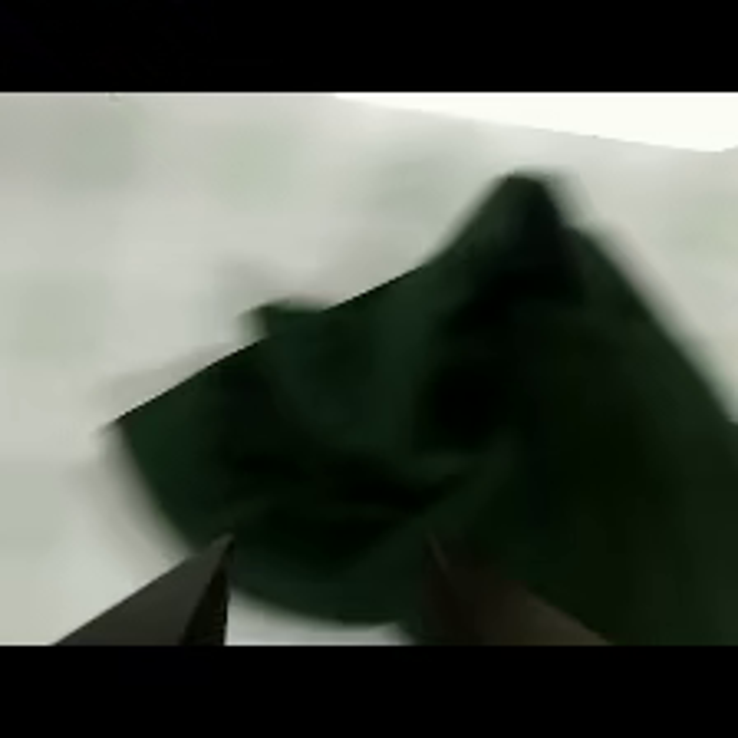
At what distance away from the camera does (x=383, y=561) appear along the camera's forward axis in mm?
355

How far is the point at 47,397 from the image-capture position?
1.156ft

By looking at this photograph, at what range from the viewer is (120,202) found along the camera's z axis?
0.373 meters

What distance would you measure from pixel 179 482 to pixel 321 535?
71mm

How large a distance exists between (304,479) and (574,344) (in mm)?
162

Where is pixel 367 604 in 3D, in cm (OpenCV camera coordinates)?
(2.2, 9.1, 35.2)

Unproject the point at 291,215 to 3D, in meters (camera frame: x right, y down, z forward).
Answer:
(-0.015, -0.100, 0.388)

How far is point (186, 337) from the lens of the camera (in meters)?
0.369

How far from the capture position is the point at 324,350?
37.3 cm

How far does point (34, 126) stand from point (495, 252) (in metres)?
0.240

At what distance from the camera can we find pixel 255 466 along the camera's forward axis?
14.08 inches

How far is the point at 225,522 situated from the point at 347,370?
0.309 ft

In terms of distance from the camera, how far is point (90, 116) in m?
0.376

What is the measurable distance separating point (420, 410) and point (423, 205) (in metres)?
0.112

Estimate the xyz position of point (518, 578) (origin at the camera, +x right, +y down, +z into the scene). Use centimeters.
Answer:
(9.6, 8.1, 36.5)

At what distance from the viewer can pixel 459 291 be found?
0.390m

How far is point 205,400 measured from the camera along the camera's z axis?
0.359m

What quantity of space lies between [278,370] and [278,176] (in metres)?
0.105
